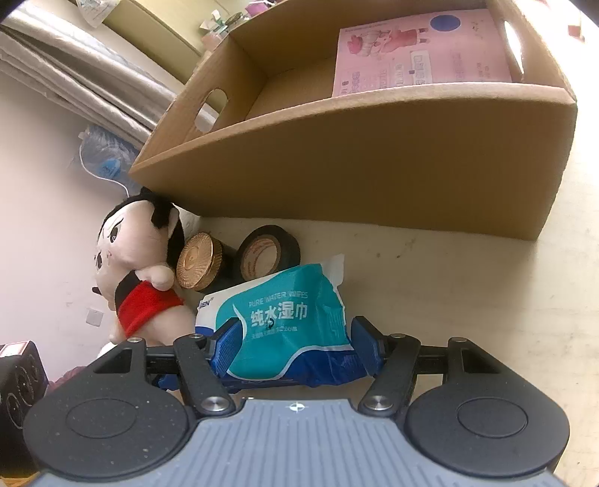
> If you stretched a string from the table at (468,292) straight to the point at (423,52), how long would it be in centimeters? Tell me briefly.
approx 22.9 cm
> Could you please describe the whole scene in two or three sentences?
A gripper with blue-tipped fingers is held over a pale tabletop, close to a blue, teal and white pack of wet wipes. Beside the pack are a roll of black tape, a round item with a gold-coloured top, and a soft doll with black hair and a red outfit. Behind them is an open brown cardboard box with a pink package inside, and a silvery grey curtain hangs at the upper left.
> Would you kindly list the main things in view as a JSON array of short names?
["brown cardboard box", "pink package", "doll", "roll of black tape", "round item with gold-coloured top", "pack of wet wipes", "table", "grey curtain", "gripper"]
